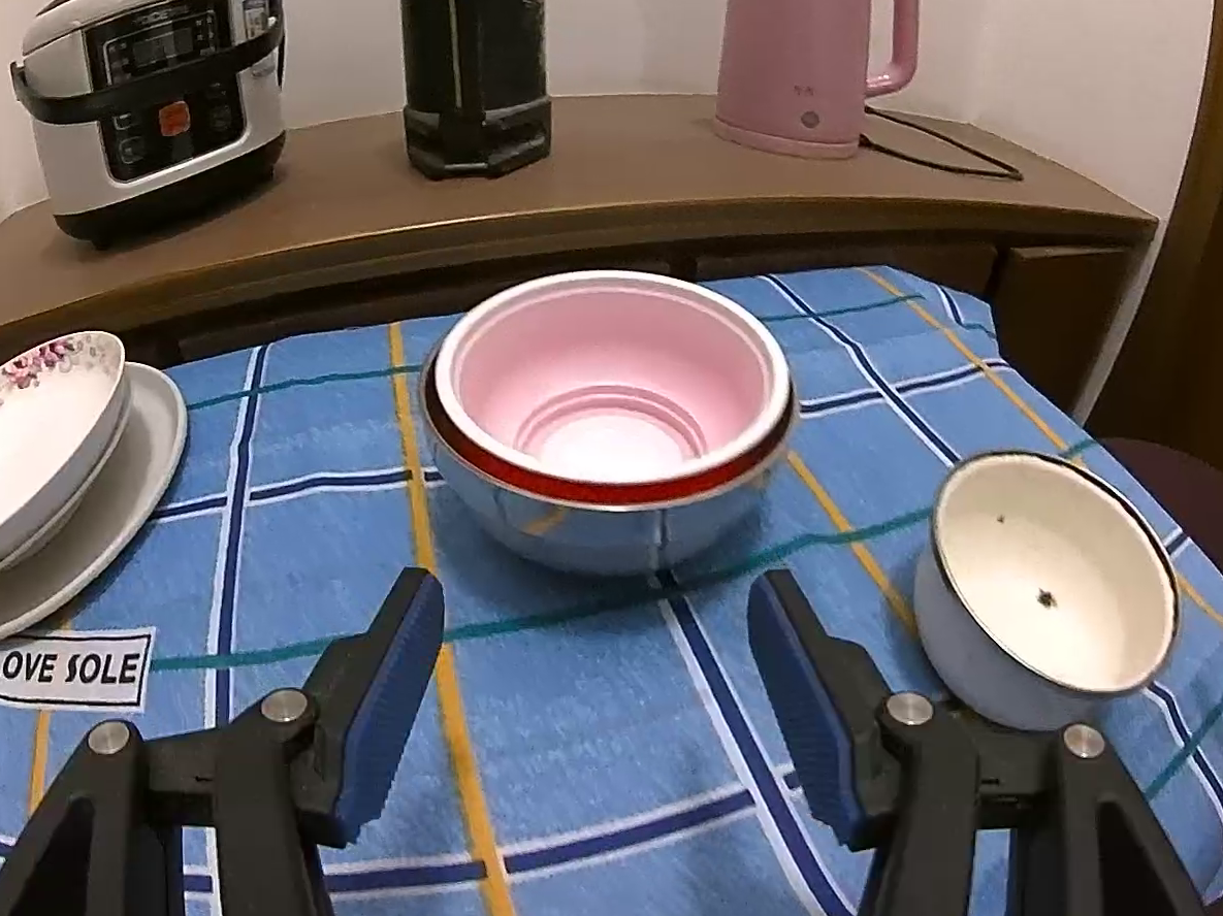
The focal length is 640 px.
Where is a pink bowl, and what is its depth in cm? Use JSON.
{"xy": [612, 394], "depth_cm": 26.4}
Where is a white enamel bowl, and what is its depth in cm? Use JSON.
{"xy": [1046, 575], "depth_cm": 20.3}
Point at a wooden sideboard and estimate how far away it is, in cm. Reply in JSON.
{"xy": [483, 214], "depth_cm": 36.2}
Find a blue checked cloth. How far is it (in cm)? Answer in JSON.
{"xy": [586, 740], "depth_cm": 17.0}
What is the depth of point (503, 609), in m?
0.206
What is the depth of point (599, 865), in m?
0.138
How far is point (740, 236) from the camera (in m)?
0.418
